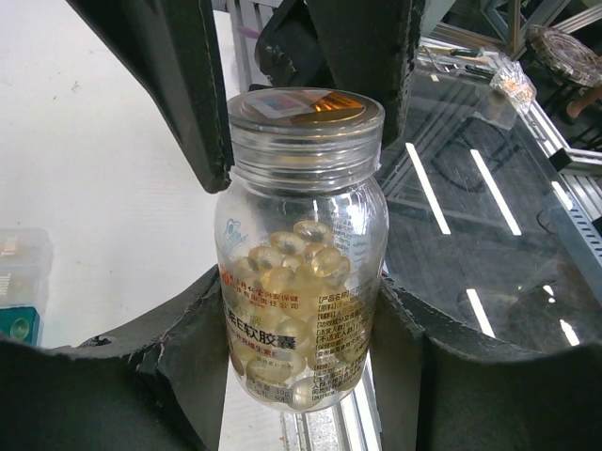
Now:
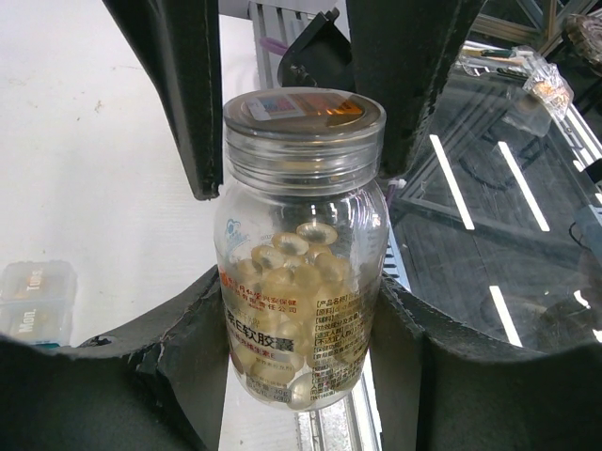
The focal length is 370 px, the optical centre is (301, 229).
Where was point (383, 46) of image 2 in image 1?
moved
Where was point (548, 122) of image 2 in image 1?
[514, 117]
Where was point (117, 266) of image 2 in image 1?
[95, 238]
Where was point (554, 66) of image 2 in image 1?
[517, 63]
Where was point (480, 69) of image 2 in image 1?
[449, 66]
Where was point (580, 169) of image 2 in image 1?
[544, 159]
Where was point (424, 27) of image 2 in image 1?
moved
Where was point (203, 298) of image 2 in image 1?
on the gripper
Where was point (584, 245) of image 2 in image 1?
[551, 231]
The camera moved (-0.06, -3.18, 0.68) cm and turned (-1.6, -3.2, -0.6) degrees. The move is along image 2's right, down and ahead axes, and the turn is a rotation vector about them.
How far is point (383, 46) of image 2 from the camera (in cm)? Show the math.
Match in image 1: it moved, so can't triangulate
Depth by eye ≈ 9.5 cm
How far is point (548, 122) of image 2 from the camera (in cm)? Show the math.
Match in image 1: (514, 117)
Lens distortion: small
Corrected for the turn = (514, 117) rotated by (1.6, 3.2, 0.6) degrees = (546, 104)
Disparity in y = 104 - 122 = -18 px
Pixels from centre = 104 - 229 = -125 px
Depth = (focal length * move down - pixels from centre * move ahead) / disparity = (370 * (-3.18) - (-125) * 0.68) / (-18) = (-1176.6 - (-85)) / (-18) = -1091.6 / (-18) = 60.6 cm
